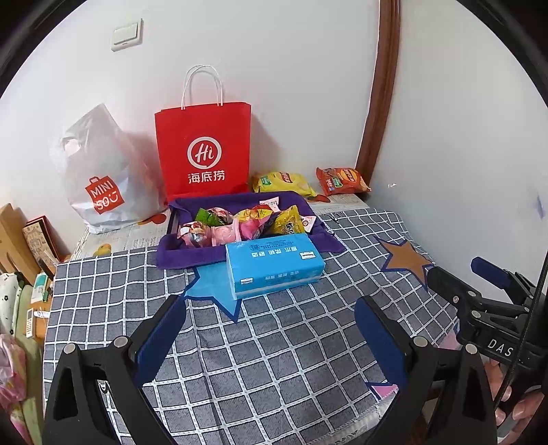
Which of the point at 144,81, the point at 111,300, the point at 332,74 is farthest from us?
the point at 332,74

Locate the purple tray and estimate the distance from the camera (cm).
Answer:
(185, 255), 36.4 cm

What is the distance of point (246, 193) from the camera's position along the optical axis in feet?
1.817

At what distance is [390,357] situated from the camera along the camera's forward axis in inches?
2.57

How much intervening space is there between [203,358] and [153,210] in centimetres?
41.3

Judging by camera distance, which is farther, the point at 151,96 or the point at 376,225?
the point at 376,225

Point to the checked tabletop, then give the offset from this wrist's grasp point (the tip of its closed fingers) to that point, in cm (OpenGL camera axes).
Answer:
[274,348], offset (0.6, -12.3, -14.0)

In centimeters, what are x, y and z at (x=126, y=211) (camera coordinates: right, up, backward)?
(-35.7, 6.7, -43.5)

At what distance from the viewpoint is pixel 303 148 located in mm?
652

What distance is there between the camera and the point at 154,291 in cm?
33.1

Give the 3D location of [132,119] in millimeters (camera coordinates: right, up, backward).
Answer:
(-371, 319, -411)

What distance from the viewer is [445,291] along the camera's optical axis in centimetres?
11.1

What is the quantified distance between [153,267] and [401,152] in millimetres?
778

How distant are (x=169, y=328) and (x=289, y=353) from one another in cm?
22.8

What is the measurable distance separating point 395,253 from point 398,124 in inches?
17.68

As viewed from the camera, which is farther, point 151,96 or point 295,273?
point 151,96

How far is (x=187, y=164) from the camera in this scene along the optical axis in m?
0.469

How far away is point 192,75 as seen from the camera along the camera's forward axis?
397 mm

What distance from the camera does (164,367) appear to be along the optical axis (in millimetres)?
227
